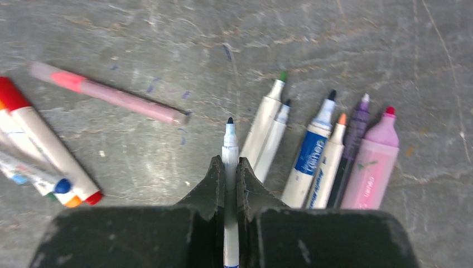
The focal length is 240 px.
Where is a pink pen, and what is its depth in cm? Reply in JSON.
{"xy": [109, 94], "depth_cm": 17.6}
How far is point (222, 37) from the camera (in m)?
0.17
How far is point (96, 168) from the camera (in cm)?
19.2
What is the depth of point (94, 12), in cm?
17.6
